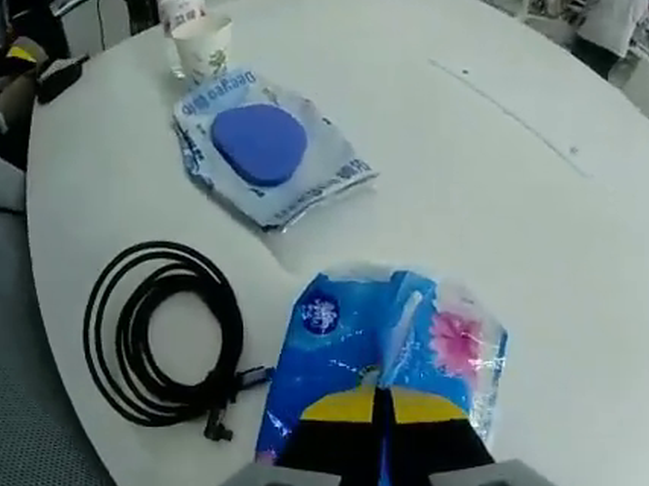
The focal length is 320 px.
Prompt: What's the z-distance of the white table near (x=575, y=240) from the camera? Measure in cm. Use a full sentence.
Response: The depth of the white table near (x=575, y=240) is 25.7 centimeters.

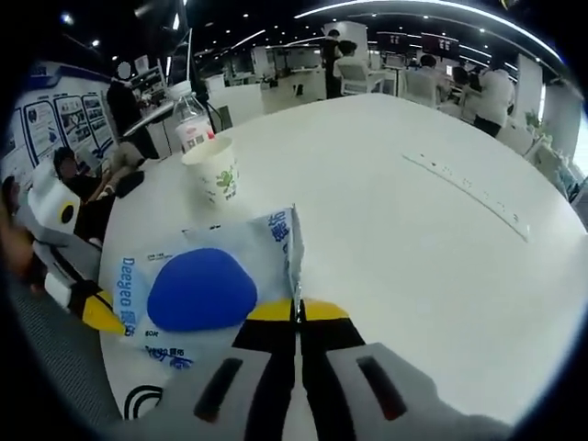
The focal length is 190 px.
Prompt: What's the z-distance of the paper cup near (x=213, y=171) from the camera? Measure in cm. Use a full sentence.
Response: The depth of the paper cup near (x=213, y=171) is 21.3 centimeters.

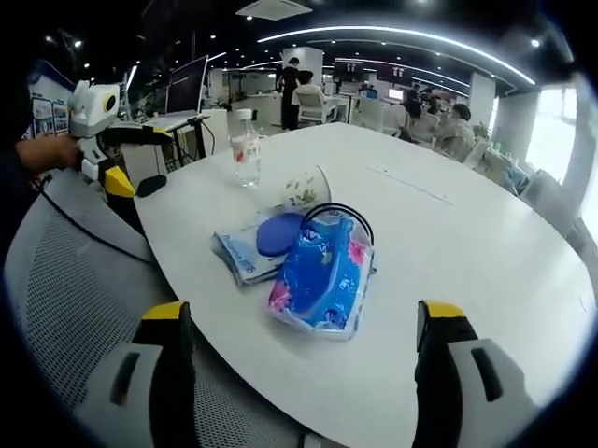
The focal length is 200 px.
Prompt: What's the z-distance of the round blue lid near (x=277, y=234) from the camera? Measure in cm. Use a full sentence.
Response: The depth of the round blue lid near (x=277, y=234) is 31.0 centimeters.

